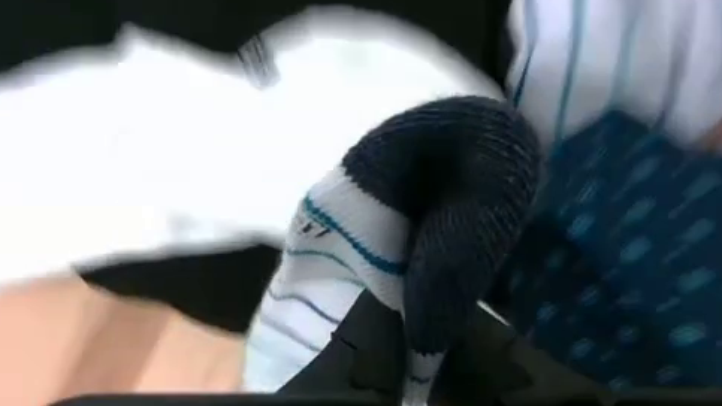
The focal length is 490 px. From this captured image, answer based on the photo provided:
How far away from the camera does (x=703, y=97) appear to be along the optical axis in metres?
0.192

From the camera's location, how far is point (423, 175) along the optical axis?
84 mm

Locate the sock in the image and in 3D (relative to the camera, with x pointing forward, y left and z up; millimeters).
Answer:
[372,242], at (92, -2, -8)

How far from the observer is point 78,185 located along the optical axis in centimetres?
20.5

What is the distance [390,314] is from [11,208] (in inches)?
8.15

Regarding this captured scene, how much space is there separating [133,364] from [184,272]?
0.228 ft

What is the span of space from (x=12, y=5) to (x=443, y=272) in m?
0.234

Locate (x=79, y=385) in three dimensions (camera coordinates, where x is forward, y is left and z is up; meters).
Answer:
(0.230, 0.136, -0.089)

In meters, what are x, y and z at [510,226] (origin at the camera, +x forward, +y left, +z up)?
(0.076, -0.023, -0.004)

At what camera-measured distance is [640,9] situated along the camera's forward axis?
0.582 ft

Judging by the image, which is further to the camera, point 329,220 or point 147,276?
point 147,276

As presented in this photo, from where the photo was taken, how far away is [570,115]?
0.669 ft

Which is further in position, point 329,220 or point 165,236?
point 165,236

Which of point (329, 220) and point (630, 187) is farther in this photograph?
point (630, 187)

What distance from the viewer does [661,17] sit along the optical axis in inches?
6.93

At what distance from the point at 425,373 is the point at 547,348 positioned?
0.099 meters

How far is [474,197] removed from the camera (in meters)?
0.077

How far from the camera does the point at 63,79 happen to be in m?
0.199
